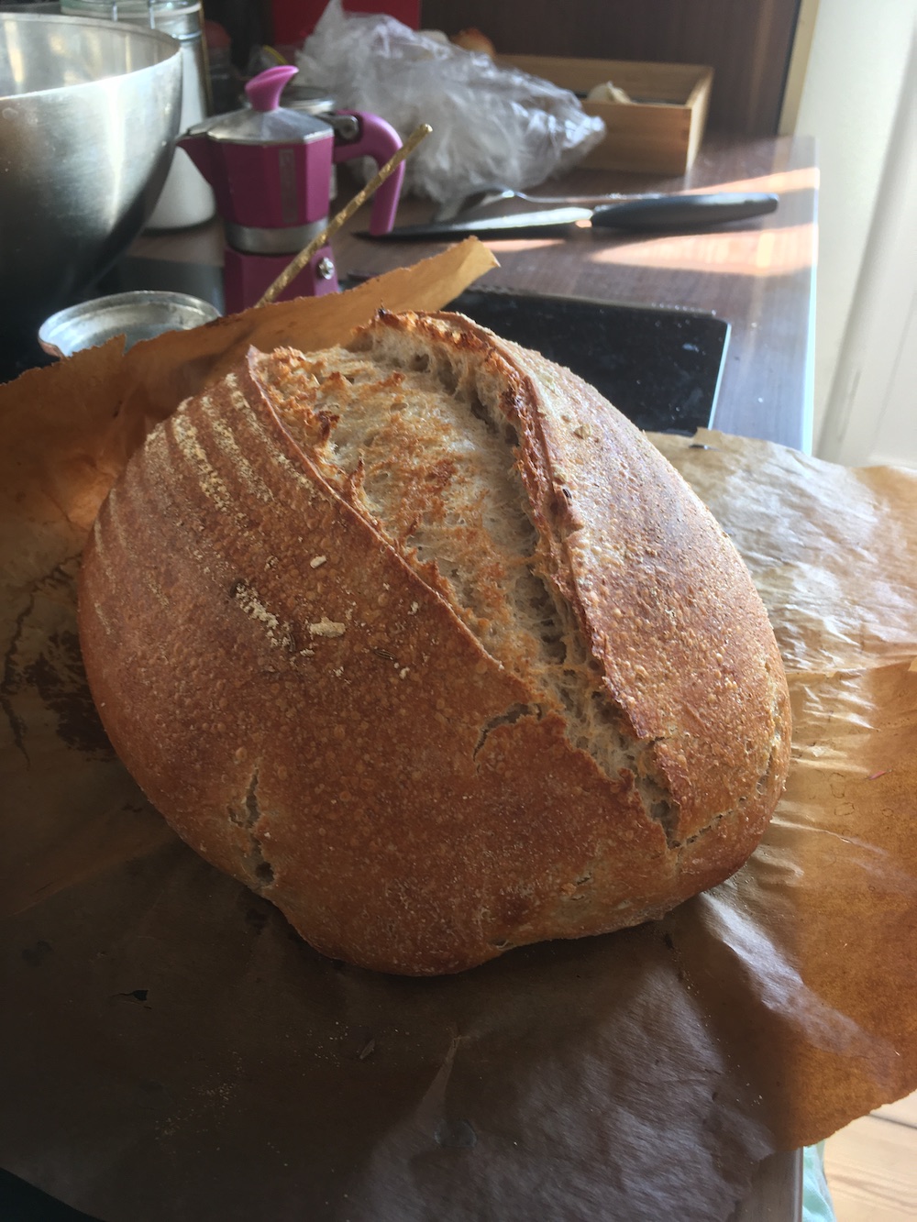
Q: Which is farther out, the knife or the espresso maker? Answer in a sentence.
A: In terms of distance to the camera, between the knife and the espresso maker the larger belongs to the knife.
Q: depth of the small metal can
Answer in a sentence.
A: Looking through the camera, the small metal can is about 63.8 centimeters away.
Q: Give the depth of the round bread loaf at 432,650 relative to the camera. Answer in a sentence.
A: From the viewpoint of this photo, the round bread loaf at 432,650 is 45.1 centimeters away.
Q: So how far away from us is the wooden box in this picture? Answer in a sentence.
A: Seen from the camera, the wooden box lies at a depth of 97.0 centimeters.
Q: Work out how far the knife at 600,216 is from the wooden box at 640,118. Answer in a sentence.
A: A string stretched from the knife at 600,216 to the wooden box at 640,118 would measure 14.5 centimeters.
Q: Say the depth of the pink plastic lever at 381,153. Answer in a sentence.
A: The pink plastic lever at 381,153 sits 72.5 centimeters from the camera.
